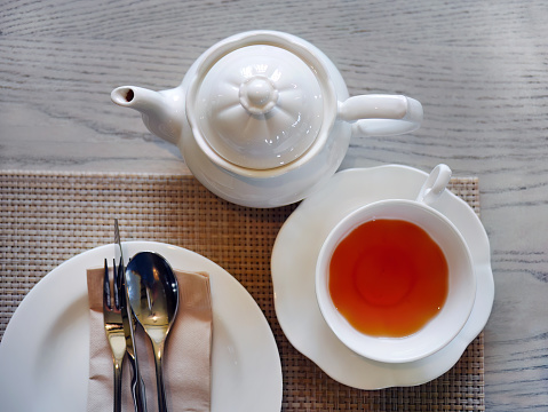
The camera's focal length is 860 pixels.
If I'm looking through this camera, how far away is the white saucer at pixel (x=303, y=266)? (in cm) That's 61.3 centimetres.
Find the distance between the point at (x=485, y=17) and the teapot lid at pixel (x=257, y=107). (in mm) Just about 247 millimetres.
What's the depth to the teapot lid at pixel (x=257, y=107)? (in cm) About 51.5 centimetres.
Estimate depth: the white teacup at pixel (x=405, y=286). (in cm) 61.1 centimetres.
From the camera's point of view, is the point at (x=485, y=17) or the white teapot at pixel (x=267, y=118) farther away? The point at (x=485, y=17) is further.
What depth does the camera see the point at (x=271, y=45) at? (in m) I'd say 0.549 metres.
